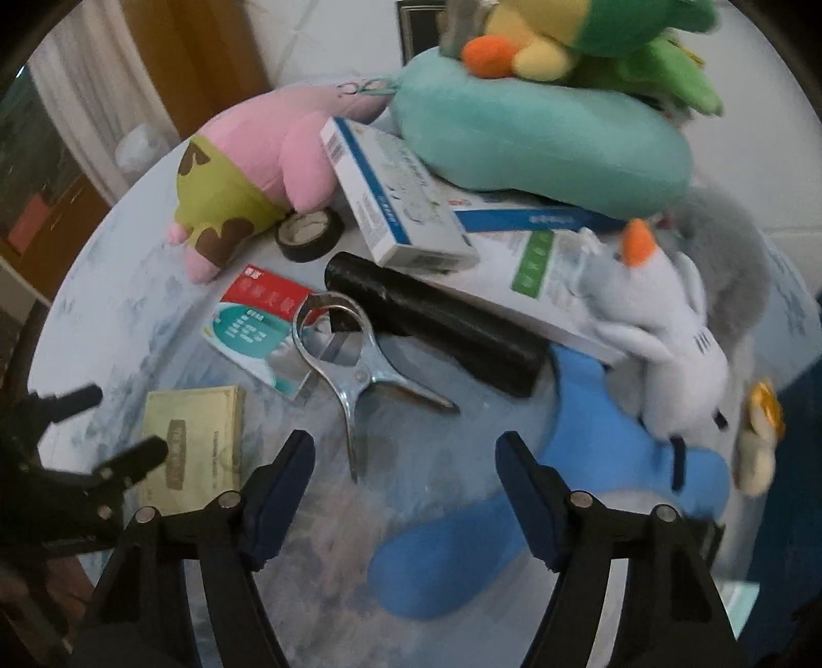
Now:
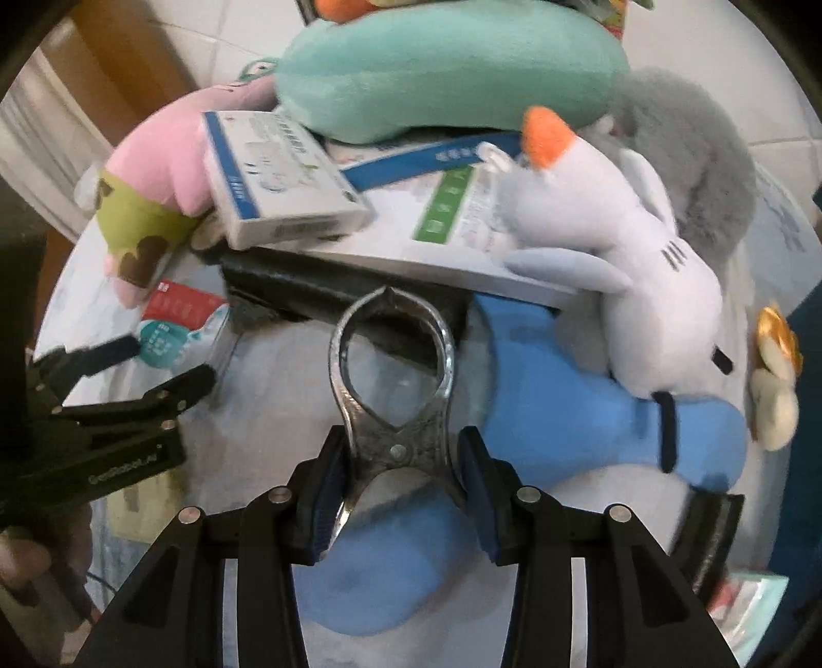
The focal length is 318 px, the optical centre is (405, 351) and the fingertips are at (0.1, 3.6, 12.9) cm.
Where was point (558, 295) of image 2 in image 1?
[615, 356]
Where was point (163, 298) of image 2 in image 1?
[253, 285]
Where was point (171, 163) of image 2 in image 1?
[282, 153]
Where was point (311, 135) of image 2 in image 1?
[425, 169]
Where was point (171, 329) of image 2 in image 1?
[266, 318]
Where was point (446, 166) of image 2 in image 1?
[533, 227]
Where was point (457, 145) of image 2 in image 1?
[547, 212]
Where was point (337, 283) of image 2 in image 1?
[444, 312]
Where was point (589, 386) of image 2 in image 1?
[625, 427]
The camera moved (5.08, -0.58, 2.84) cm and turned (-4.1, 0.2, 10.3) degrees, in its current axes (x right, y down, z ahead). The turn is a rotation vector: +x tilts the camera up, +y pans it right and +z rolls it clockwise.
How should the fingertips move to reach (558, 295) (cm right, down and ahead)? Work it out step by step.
Same point in image 1: (615, 356)
Lens distortion: too large to triangulate
Estimated depth ≈ 12.1 cm
Right of the camera ≈ 6.4 cm
Down from the camera ≈ -2.3 cm
Offset = (right, down, depth) - fingertips = (6.4, -2.3, 12.1) - (0.1, 3.6, 12.9) = (6.3, -5.9, -0.8) cm
Between the fingers? no
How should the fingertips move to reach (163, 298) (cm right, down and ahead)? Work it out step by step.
Same point in image 1: (253, 285)
Lens distortion: too large to triangulate
Estimated depth ≈ 18.4 cm
Right of the camera ≈ -18.1 cm
Down from the camera ≈ -3.9 cm
Offset = (right, down, depth) - fingertips = (-18.1, -3.9, 18.4) - (0.1, 3.6, 12.9) = (-18.2, -7.5, 5.5) cm
Between the fingers? no
